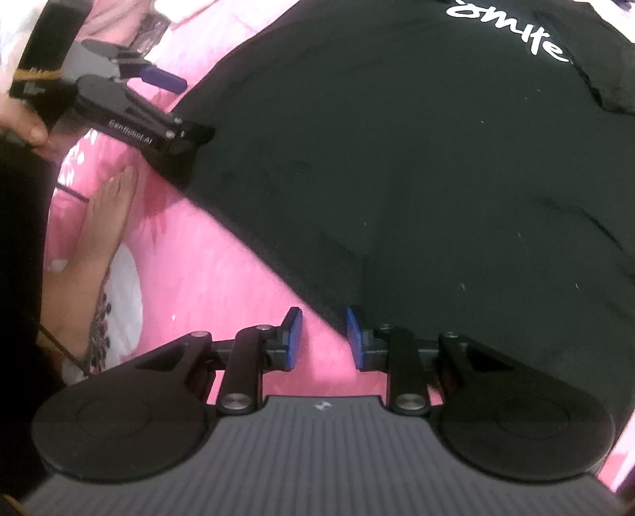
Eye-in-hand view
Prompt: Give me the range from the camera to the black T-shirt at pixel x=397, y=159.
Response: about 17.2 centimeters

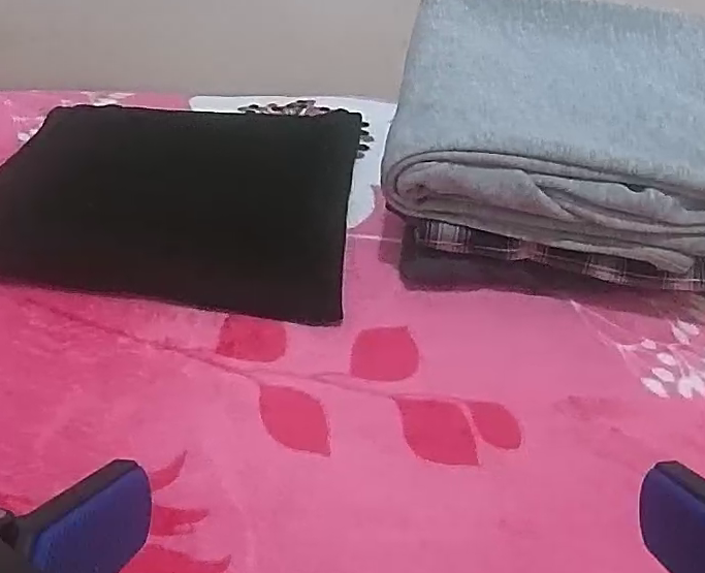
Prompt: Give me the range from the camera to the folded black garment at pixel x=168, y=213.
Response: about 57.7 centimeters

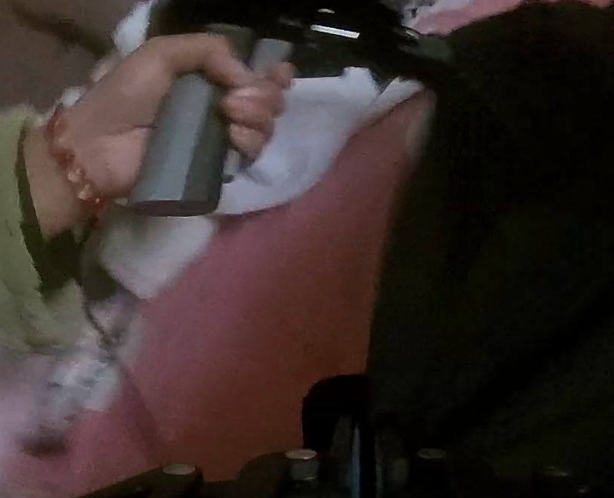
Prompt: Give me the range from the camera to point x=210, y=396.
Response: about 33.8 centimeters

